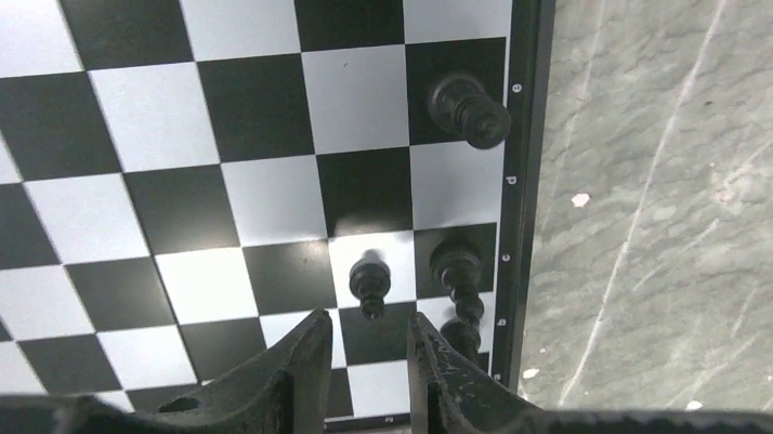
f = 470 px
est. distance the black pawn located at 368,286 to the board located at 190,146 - 7.8 cm
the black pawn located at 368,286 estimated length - 2.4 cm
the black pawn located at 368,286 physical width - 1.4 cm
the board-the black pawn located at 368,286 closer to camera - the board
